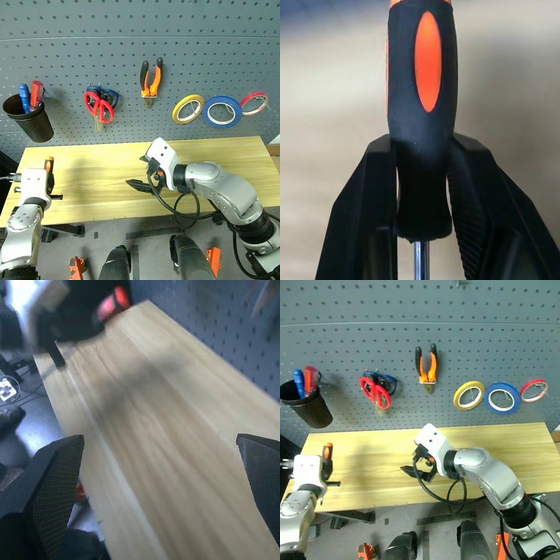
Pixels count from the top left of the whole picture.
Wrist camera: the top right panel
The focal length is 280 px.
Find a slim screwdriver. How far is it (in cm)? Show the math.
Position in the image: (423, 80)
Opposite edges: (390, 131), (453, 131)
Apparent span = 453 - 390 = 63 px
True span ~ 2.0 cm
Distance = focal length * true span / apparent span = 280 * 2.0 / 63 = 8.9 cm
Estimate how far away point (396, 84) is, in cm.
8.9
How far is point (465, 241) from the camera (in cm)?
7.5
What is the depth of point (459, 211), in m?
0.079
